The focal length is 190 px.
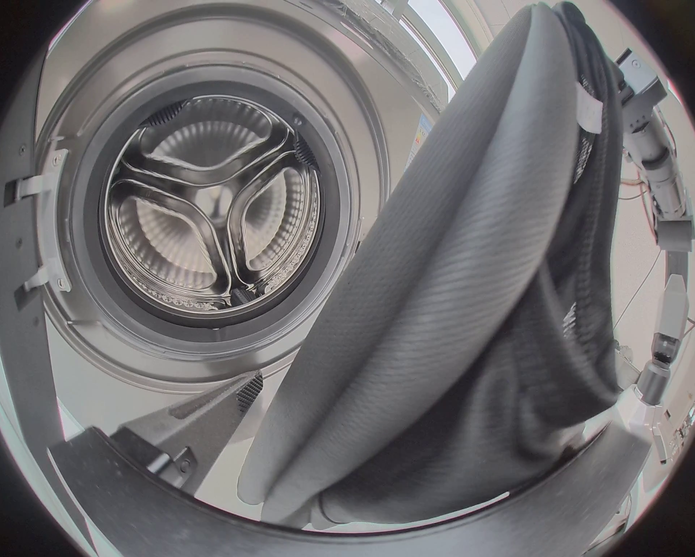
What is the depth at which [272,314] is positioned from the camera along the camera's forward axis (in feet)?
0.876

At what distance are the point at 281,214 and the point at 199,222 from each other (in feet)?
0.701

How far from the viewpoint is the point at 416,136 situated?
24.8 cm

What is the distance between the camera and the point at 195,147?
27.4 cm

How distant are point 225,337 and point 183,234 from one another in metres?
0.288

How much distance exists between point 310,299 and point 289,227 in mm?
326

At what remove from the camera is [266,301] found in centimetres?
29.0

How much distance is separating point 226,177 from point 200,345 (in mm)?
347

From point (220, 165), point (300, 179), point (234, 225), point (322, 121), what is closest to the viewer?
point (322, 121)

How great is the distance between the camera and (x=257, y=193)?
0.407 m

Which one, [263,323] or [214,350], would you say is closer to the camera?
[214,350]

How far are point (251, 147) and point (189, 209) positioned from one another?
7.75 inches

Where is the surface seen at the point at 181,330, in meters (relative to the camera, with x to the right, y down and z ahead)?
(-0.210, 0.067, 0.187)

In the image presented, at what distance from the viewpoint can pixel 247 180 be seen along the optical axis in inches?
14.57

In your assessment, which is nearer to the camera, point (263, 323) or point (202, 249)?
point (263, 323)

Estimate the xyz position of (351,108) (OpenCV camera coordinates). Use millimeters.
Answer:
(5, -202, 176)

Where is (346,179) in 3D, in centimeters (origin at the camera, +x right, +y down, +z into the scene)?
(-0.2, -12.4, 21.9)

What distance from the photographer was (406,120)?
222 millimetres

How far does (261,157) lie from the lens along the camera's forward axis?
37.4cm

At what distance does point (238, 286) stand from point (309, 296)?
0.317 meters

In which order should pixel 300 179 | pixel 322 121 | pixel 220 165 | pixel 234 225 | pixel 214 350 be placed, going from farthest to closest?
pixel 300 179, pixel 234 225, pixel 220 165, pixel 214 350, pixel 322 121

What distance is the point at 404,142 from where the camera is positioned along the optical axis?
240mm

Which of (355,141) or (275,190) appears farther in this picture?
(275,190)
